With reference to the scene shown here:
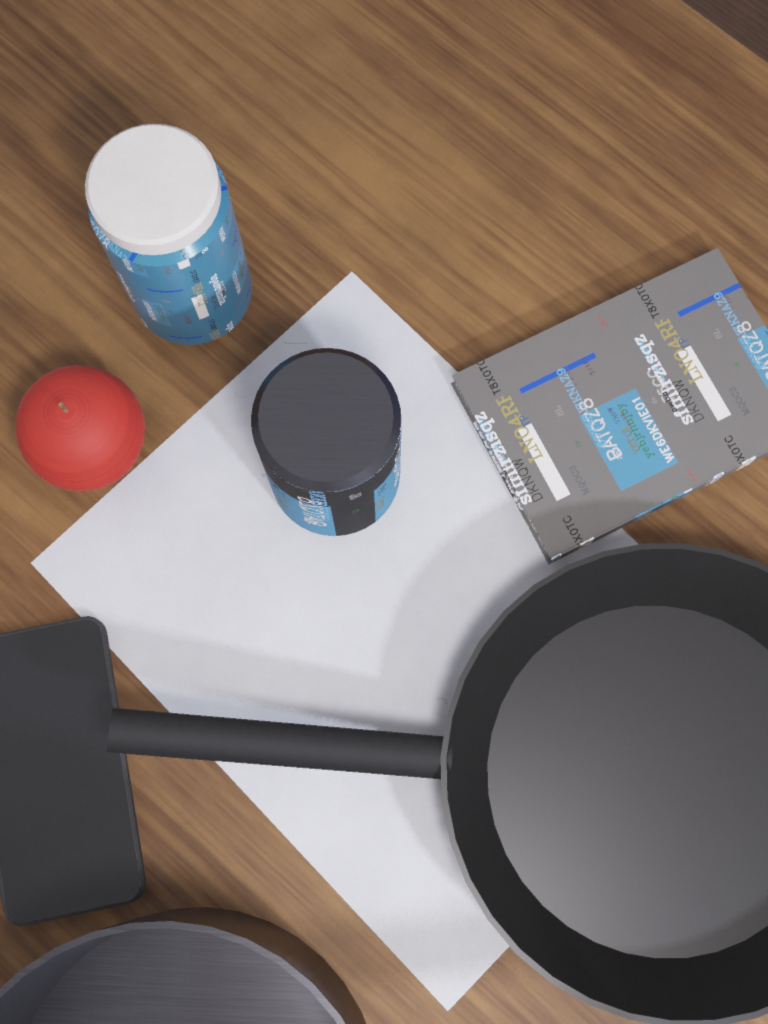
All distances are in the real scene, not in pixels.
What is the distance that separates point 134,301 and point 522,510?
247 millimetres

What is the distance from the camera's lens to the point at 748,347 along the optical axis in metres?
0.712

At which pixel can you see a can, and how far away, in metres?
[329,440], 0.601 metres

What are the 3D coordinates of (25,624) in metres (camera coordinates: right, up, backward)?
(-0.200, -0.063, -0.692)

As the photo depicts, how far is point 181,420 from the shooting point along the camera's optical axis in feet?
2.359

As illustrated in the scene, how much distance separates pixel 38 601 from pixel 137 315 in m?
0.178

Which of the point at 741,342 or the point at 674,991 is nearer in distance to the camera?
the point at 674,991

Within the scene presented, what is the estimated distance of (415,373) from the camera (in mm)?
725

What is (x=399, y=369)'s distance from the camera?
72.5 centimetres

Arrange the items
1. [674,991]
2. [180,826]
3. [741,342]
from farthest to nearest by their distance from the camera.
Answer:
[741,342], [180,826], [674,991]

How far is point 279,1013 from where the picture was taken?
641 millimetres

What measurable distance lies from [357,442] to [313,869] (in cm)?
23.4

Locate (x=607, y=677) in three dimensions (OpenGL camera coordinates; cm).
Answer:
(12.3, -9.1, -67.9)

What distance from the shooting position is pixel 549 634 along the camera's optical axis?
2.232 ft

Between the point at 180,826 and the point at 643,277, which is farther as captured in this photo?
the point at 643,277

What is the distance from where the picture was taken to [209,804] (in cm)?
66.9

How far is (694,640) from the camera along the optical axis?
0.684m

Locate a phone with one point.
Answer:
[63,777]

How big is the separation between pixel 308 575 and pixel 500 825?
0.172 m
